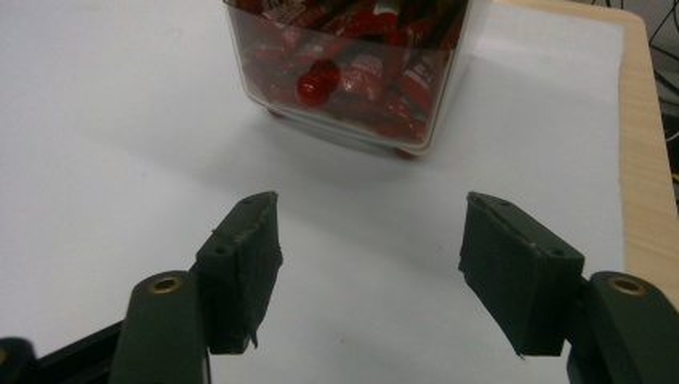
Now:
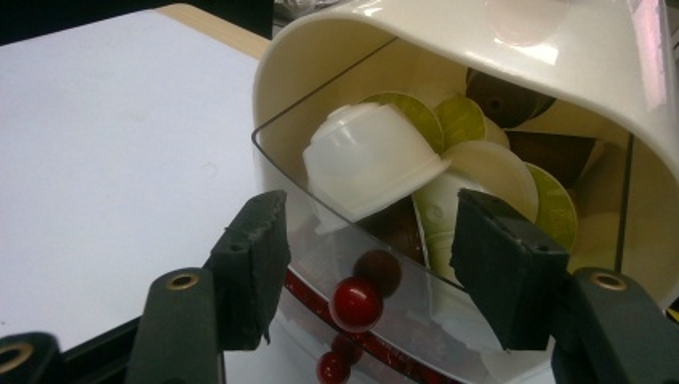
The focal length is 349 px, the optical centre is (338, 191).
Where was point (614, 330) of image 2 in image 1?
on the gripper
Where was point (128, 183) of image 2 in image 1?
[93, 53]
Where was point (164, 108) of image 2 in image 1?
out of view
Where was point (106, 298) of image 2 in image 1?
[90, 132]
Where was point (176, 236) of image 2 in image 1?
[150, 82]
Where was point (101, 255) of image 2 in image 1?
[78, 105]
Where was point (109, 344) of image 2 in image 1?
on the gripper
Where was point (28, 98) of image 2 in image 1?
out of view
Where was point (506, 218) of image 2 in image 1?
on the gripper
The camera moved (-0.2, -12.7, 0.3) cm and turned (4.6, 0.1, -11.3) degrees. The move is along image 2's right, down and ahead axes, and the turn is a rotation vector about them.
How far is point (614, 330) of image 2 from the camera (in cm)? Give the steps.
Match in image 1: it moves with the camera, so can't triangulate
Estimated depth ≈ 5.3 cm
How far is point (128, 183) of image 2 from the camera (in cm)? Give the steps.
Match in image 1: (93, 53)
Lens distortion: small
Corrected for the turn = (93, 53) rotated by (-4.6, -0.1, 11.3) degrees = (128, 41)
Parallax in y = 41 - 183 = -142 px
Pixels from centre = 41 - 191 = -150 px
Depth = (focal length * move down - pixels from centre * move ahead) / parallax = (349 * (-12.7) - (-150) * 0.3) / (-142) = (-4432.3 - (-45)) / (-142) = -4387.3 / (-142) = 30.9 cm
